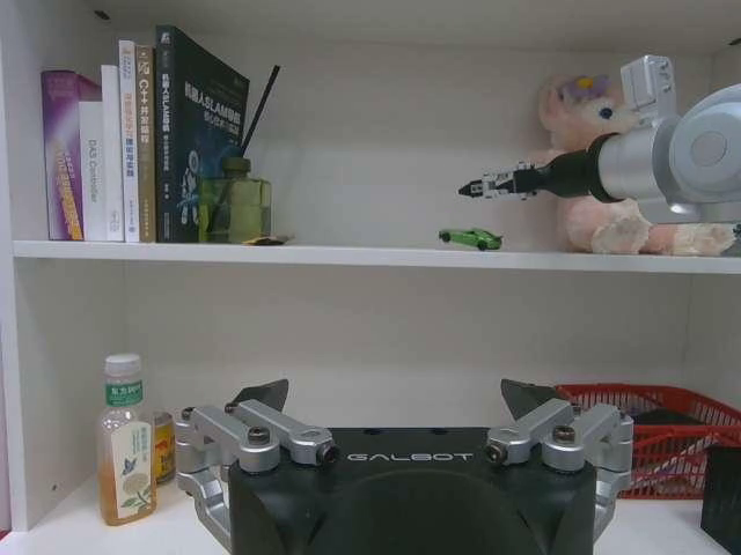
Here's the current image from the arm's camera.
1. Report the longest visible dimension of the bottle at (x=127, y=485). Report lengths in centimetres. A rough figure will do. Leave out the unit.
21
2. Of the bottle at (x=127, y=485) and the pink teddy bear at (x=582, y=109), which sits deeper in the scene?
pink teddy bear
